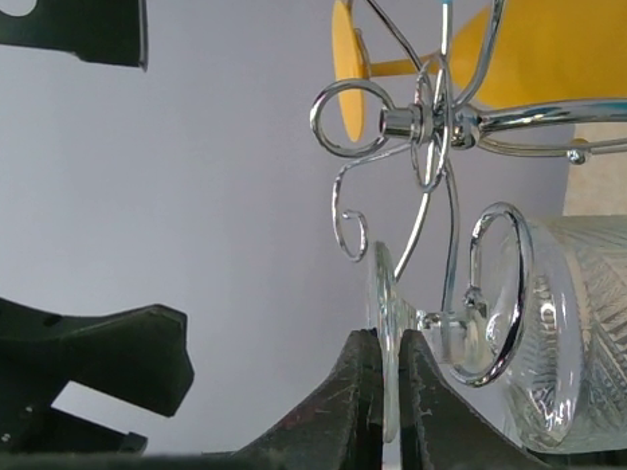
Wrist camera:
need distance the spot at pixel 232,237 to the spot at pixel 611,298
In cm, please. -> The distance is about 61.9cm.
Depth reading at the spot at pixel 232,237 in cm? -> Looks like 72.1cm.
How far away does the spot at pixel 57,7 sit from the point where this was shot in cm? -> Approximately 32.0cm.
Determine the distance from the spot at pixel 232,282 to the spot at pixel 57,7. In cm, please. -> Best guess: 45.1cm.
